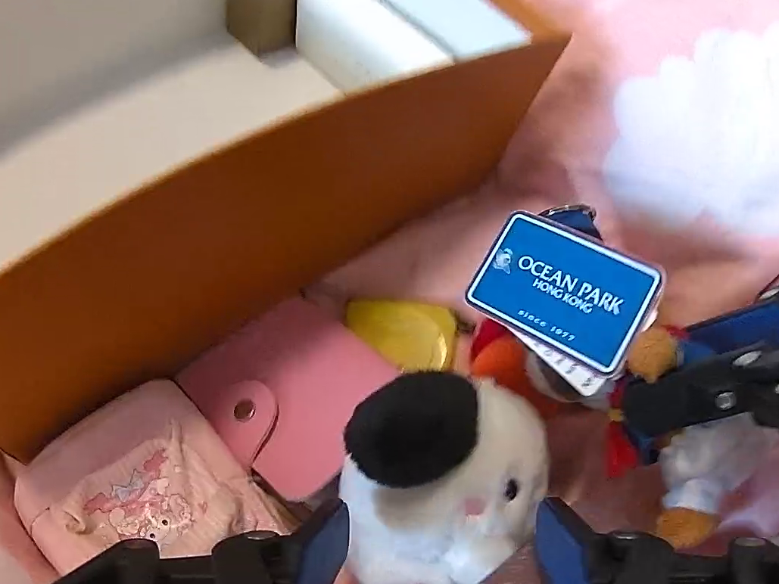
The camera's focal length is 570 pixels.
### Which way along the image's horizontal axis does the blue Ocean Park tag need to go to meet the pink wallet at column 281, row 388? Reply with left or right.
Left.

### Quick check: is the blue Ocean Park tag less than 0.64 inches wide? Answer yes or no.
No.

### Does the blue Ocean Park tag need to move down or up in the image so that it reaches the pink wallet?
Down.

